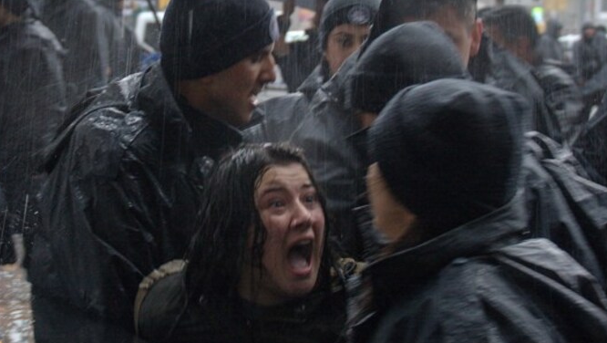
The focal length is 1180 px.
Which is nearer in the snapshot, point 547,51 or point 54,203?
point 54,203

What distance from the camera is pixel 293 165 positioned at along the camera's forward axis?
129 inches

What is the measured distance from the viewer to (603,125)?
555 centimetres

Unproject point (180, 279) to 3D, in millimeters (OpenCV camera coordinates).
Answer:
(-331, 292, 3201)

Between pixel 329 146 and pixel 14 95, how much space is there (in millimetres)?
5472

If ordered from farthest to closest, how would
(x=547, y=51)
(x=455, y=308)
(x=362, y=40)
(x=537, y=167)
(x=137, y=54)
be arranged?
(x=547, y=51) > (x=137, y=54) > (x=362, y=40) > (x=537, y=167) > (x=455, y=308)

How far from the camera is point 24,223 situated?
6.18 m

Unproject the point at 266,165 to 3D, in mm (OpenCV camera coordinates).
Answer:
(-101, -16, 3250)

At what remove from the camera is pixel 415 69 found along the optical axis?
10.9 ft

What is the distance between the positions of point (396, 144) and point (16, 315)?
226 centimetres

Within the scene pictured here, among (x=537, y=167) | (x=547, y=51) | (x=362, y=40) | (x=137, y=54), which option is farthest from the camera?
(x=547, y=51)

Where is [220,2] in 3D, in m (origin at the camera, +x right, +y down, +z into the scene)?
(-0.25, -0.50, 3.50)

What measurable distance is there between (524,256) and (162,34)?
5.56 feet

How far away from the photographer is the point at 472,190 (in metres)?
2.19

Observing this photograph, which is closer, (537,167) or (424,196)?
(424,196)

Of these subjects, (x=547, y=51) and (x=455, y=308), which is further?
(x=547, y=51)

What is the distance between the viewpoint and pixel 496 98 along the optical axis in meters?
2.24

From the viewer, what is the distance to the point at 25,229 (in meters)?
5.52

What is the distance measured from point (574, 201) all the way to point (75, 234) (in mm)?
1388

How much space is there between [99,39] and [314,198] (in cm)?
721

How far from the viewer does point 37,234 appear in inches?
145

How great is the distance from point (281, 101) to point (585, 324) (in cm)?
303

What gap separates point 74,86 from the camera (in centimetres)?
962
